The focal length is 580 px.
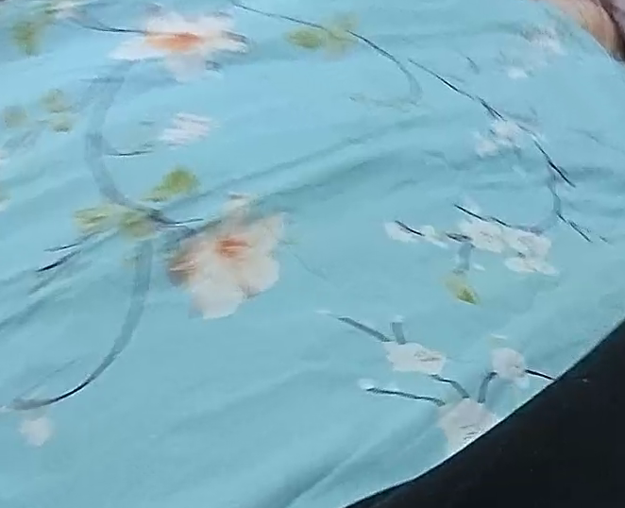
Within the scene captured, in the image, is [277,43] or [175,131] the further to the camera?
[277,43]

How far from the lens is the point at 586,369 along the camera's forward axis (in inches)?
7.09

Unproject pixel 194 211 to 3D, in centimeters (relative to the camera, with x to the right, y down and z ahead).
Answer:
(-6.0, -2.3, 29.2)

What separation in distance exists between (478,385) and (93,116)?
29.2 cm

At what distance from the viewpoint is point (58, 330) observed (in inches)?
9.40

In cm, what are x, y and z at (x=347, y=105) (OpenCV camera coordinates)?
(2.1, -10.2, 38.7)

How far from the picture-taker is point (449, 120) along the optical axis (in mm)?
384

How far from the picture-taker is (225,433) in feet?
0.67

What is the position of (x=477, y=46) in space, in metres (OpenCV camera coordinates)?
(0.145, -0.204, 0.516)

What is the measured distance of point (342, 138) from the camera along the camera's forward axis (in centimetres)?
35.2

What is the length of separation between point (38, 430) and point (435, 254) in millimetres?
200

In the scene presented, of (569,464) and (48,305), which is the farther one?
(48,305)

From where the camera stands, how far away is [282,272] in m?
0.27

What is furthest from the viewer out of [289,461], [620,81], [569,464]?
[620,81]

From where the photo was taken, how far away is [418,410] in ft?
0.70

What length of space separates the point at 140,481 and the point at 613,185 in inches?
13.50

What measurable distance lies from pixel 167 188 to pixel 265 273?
82 millimetres

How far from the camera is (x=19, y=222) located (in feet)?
0.95

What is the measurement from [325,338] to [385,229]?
8.1 centimetres

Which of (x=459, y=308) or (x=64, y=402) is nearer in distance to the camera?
(x=64, y=402)

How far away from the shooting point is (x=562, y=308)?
26.5 centimetres

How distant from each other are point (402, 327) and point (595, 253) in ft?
0.45

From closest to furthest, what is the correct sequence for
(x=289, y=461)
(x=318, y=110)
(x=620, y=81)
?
1. (x=289, y=461)
2. (x=318, y=110)
3. (x=620, y=81)
